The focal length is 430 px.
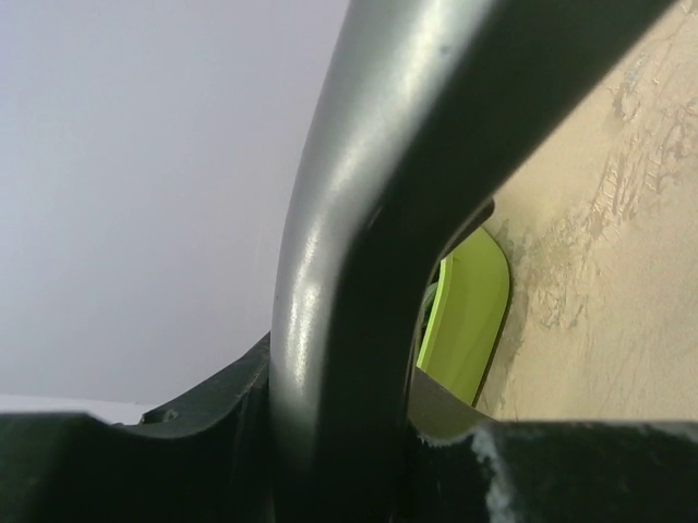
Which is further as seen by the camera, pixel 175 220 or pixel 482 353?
pixel 175 220

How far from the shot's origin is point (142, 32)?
0.529 meters

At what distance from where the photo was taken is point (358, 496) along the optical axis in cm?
7.2

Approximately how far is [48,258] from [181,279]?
0.174m

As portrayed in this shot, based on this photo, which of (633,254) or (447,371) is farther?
(447,371)

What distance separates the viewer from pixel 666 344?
231mm

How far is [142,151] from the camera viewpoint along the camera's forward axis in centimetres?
56.6

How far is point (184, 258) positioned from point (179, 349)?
144 mm

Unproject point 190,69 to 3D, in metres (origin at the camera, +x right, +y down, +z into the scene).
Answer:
(-0.217, -0.257, 0.552)

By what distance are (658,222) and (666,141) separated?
4.9 centimetres

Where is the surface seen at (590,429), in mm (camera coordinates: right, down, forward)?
(18, 13, 33)

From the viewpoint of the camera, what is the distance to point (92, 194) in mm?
565

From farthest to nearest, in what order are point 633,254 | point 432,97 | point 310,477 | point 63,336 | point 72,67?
point 63,336 → point 72,67 → point 633,254 → point 310,477 → point 432,97

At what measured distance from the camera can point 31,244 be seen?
1.855ft

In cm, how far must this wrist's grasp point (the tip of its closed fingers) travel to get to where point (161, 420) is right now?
8.1

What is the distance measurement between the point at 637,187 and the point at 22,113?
2.169 feet

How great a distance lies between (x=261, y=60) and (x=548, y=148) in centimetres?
39.7

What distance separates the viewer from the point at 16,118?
523 millimetres

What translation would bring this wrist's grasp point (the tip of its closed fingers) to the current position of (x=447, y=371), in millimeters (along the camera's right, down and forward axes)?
(89, 70, 228)

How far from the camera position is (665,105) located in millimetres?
253

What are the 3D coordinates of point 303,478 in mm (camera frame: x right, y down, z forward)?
(-9, 36, 72)

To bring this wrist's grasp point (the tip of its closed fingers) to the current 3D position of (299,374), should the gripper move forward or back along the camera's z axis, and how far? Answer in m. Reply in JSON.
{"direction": "back", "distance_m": 0.081}

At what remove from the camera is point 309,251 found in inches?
2.47

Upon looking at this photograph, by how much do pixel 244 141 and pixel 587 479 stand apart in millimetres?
613

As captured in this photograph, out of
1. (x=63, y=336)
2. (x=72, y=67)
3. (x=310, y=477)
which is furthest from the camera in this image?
(x=63, y=336)

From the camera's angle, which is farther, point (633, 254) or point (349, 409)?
point (633, 254)

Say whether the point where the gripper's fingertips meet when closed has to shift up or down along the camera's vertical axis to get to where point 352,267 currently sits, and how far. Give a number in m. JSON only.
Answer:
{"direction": "up", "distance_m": 0.024}
